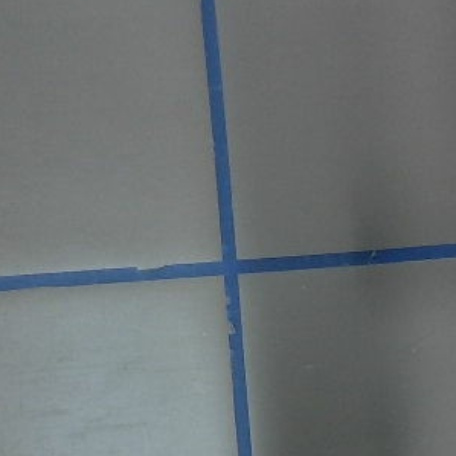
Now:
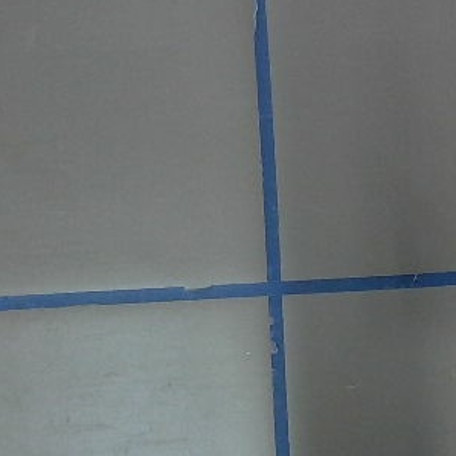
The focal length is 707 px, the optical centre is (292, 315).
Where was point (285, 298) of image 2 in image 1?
[241, 277]
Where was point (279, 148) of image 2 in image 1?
[232, 123]
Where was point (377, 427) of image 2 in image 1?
[337, 406]
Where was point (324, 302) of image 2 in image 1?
[281, 281]
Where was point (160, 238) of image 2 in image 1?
[111, 218]
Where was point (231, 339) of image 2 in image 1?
[186, 320]
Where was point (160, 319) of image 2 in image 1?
[113, 301]
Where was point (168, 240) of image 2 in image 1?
[119, 219]
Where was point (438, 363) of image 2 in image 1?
[398, 340]
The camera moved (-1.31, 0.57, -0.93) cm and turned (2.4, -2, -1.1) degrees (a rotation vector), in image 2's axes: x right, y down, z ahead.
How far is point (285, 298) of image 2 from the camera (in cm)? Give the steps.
In image 1: (241, 277)
Lens distortion: small
With the camera's turn undone = (241, 277) rotated by (-2.4, 2, 1.1) degrees = (266, 306)
Disparity in x = 266 - 285 = -19 px
Pixels from centre = 266 - 292 = -26 px
Depth = (focal length * move right - pixels from centre * move ahead) / disparity = (707 * (-1.31) - (-26) * (-0.93)) / (-19) = (-926.17 - 24.18) / (-19) = -950.35 / (-19) = 50.0 cm
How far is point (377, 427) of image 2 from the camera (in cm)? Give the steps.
In image 1: (337, 406)
Lens distortion: small
With the camera's turn undone = (337, 406) rotated by (-2.4, 2, 1.1) degrees = (360, 438)
Disparity in x = 360 - 377 = -17 px
Pixels from centre = 360 - 292 = 68 px
Depth = (focal length * move right - pixels from centre * move ahead) / disparity = (707 * (-1.31) - 68 * (-0.93)) / (-17) = (-926.17 - (-63.24)) / (-17) = -862.93 / (-17) = 50.8 cm
